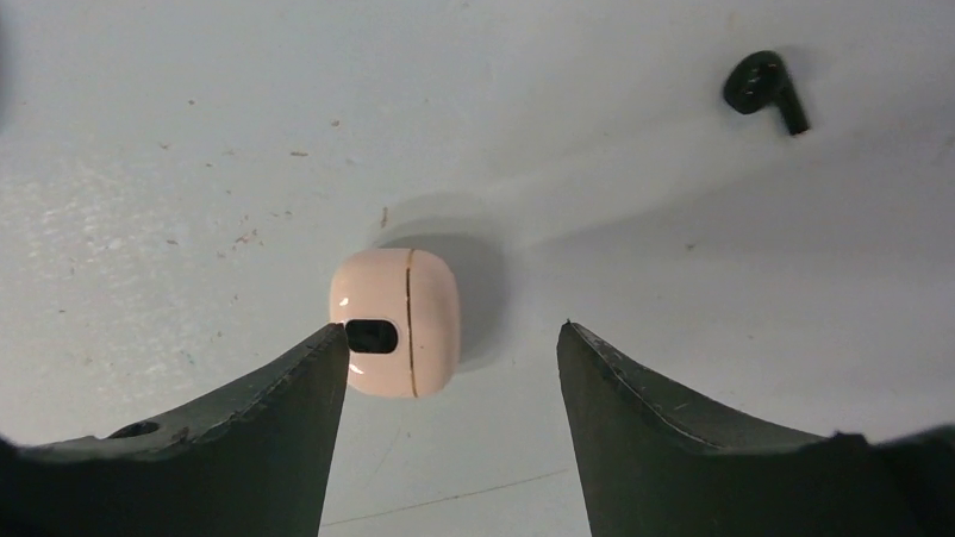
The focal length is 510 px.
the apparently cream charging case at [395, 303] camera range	6.7 in
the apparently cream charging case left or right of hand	left
